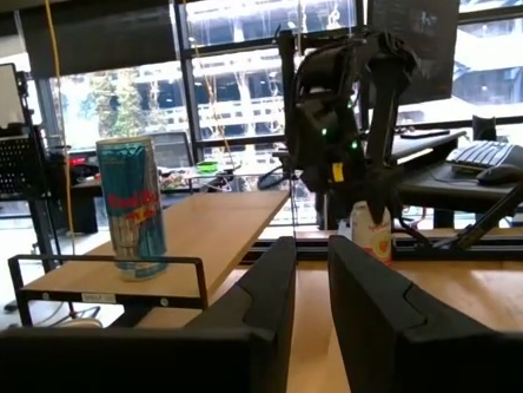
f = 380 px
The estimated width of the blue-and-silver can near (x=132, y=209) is 4.9 cm.
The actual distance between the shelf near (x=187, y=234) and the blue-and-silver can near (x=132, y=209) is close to 14.8 cm.
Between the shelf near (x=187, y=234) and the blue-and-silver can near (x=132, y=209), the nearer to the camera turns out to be the blue-and-silver can.
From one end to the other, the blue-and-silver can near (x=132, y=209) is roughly 13.4 cm.
